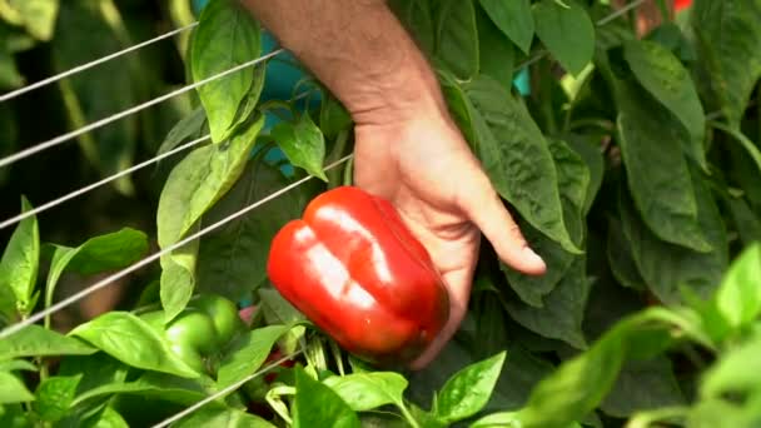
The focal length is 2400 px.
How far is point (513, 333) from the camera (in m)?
1.644
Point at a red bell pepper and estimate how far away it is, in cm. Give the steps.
Pixel: (361, 277)
Endpoints: (298, 219), (429, 343)
Span in the image = √((429 - 298)² + (343 - 219)²) = 180 px
Physical span ≈ 10.8 cm
Distance = focal length · physical span / span in the image = 2400 · 10.8 / 180 = 144.0 cm
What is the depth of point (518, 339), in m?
1.642
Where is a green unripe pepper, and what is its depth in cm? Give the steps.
Pixel: (199, 329)
Endpoints: (164, 337), (240, 319)
Span in the image = √((240 - 164)² + (337 - 319)²) = 78 px
Physical span ≈ 4.7 cm
Distance = focal length · physical span / span in the image = 2400 · 4.7 / 78 = 144.6 cm
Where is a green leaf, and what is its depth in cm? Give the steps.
Pixel: (192, 207)
Endpoints: (167, 317), (259, 117)
Span in the image = √((259 - 167)² + (317 - 117)²) = 220 px
Physical span ≈ 13.5 cm
Distance = focal length · physical span / span in the image = 2400 · 13.5 / 220 = 147.3 cm
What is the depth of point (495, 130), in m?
1.548
